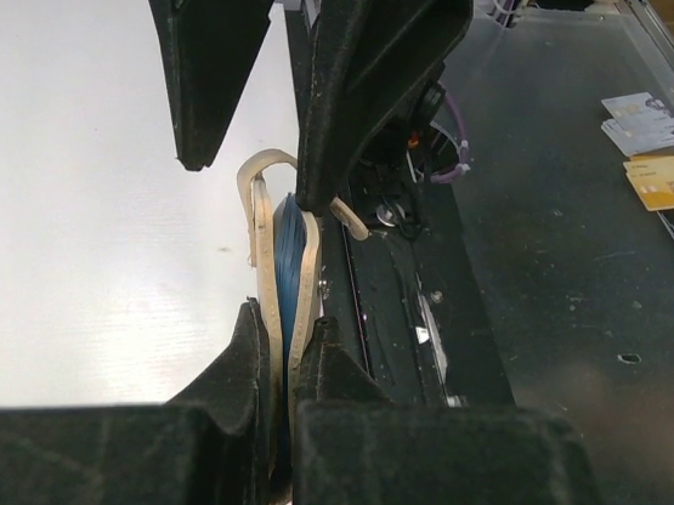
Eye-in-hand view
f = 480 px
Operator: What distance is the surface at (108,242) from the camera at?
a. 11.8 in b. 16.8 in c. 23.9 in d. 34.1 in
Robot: b.
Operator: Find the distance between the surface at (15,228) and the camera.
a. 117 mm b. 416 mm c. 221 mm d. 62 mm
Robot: b.
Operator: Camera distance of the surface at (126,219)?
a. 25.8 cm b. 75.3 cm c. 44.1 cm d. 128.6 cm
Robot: c.
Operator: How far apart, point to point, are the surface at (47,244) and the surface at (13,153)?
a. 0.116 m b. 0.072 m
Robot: a.
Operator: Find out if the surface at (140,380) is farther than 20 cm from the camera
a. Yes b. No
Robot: a.
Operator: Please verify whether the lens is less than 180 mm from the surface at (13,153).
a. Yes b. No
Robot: b.
